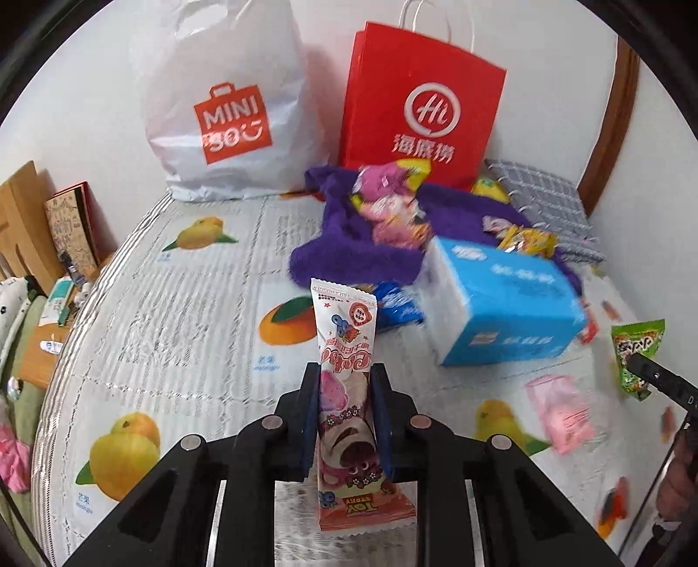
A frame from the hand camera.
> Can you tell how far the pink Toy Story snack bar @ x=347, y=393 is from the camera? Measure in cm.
Approx. 10.0cm.
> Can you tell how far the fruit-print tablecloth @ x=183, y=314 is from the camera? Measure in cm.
Approx. 18.8cm.
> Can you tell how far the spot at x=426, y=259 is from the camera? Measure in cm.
Approx. 21.9cm.
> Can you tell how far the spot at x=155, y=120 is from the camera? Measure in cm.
Approx. 22.1cm.
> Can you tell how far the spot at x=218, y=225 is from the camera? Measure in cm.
Approx. 28.0cm.
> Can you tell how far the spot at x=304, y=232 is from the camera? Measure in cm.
Approx. 28.5cm.
